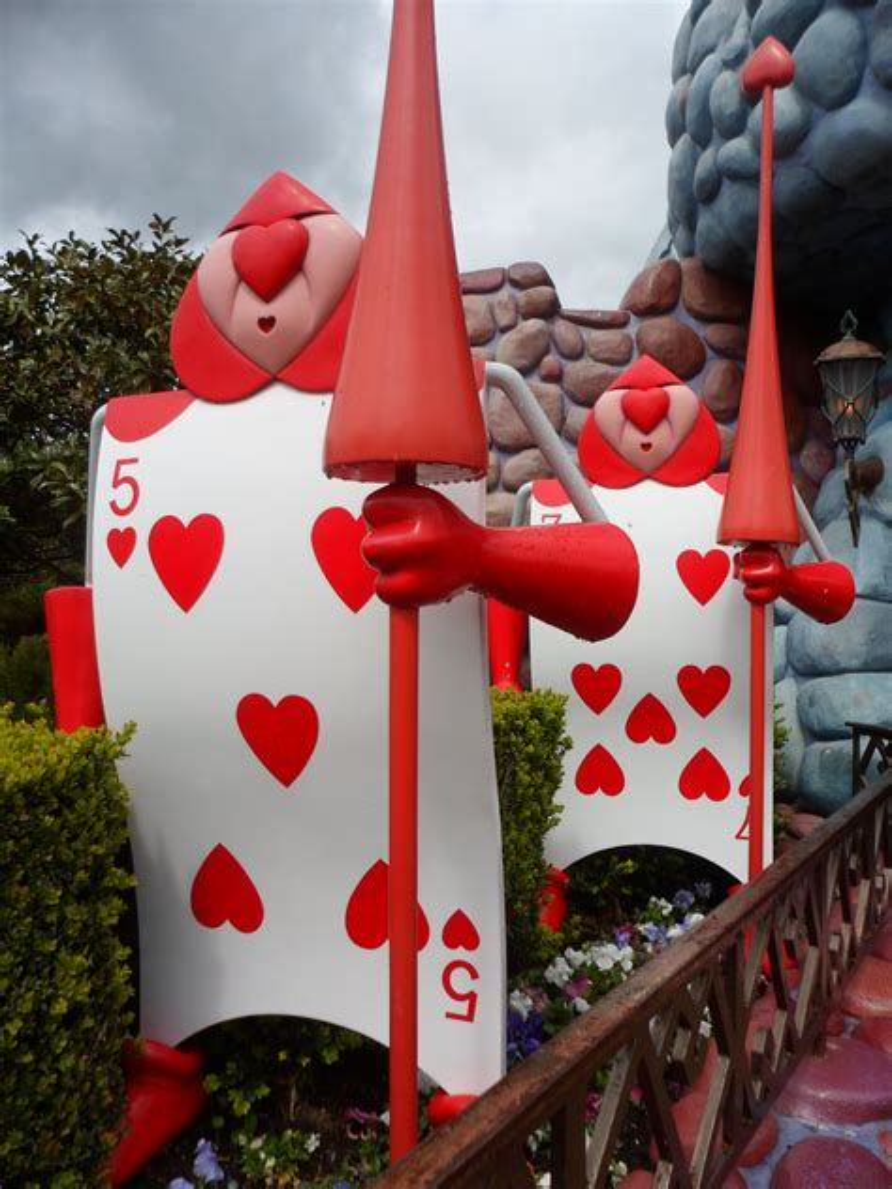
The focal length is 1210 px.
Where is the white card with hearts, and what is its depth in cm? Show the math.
Location: (285, 734)
Edge pixels: (177, 396), (448, 1090)
Span in the image = √((448 − 177)² + (1090 − 396)²) = 745 px
Real span ≈ 152.0 cm
Depth = focal length × real span / span in the image = 1210 × 152.0 / 745 = 246.9 cm
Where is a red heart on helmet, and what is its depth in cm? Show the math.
Location: (270, 256)
Edge pixels: (245, 283), (302, 222)
Span in the image = √((302 − 245)² + (283 − 222)²) = 83 px
Real span ≈ 16.4 cm
Depth = focal length × real span / span in the image = 1210 × 16.4 / 83 = 239.1 cm
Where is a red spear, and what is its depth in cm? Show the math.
Location: (759, 428)
Edge pixels: (753, 873), (770, 38)
Span in the image = √((770 − 753)² + (873 − 38)²) = 835 px
Real span ≈ 229.2 cm
Depth = focal length × real span / span in the image = 1210 × 229.2 / 835 = 332.1 cm
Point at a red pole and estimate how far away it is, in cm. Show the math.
Location: (755, 606)
Edge pixels: (749, 877), (766, 87)
Span in the image = √((766 − 749)² + (877 − 87)²) = 790 px
Real span ≈ 218.9 cm
Depth = focal length × real span / span in the image = 1210 × 218.9 / 790 = 335.3 cm
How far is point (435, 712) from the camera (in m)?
2.394
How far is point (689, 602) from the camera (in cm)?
377.5
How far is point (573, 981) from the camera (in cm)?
353.4
